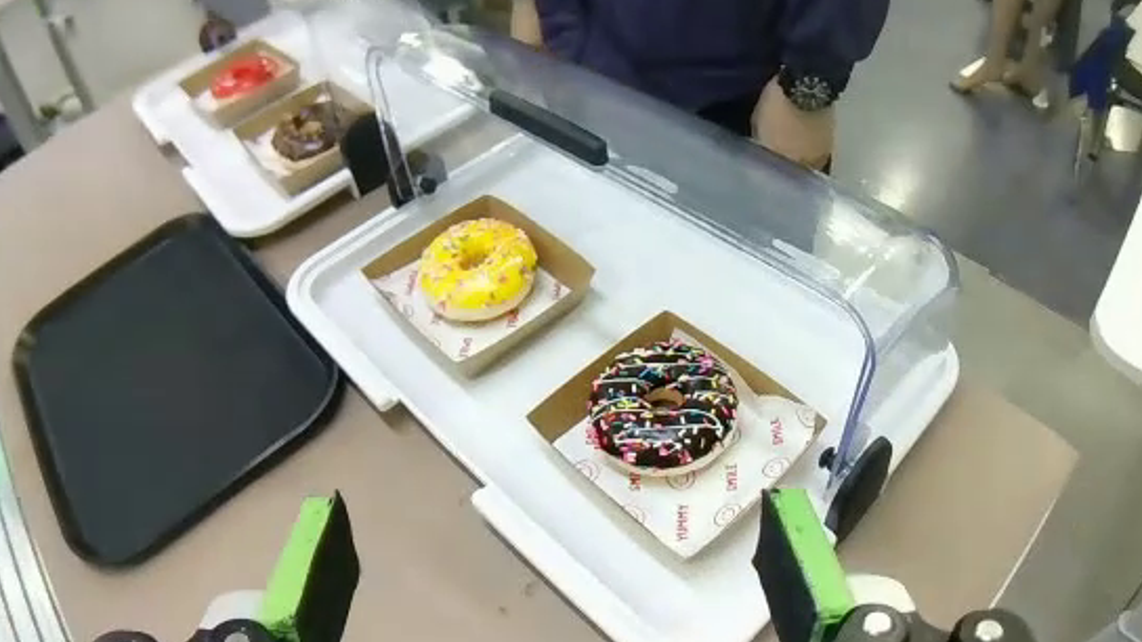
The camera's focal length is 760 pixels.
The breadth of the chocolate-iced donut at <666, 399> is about 9.3 cm.
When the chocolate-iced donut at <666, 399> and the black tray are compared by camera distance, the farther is the black tray.
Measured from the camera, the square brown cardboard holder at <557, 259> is 58.8 cm away.
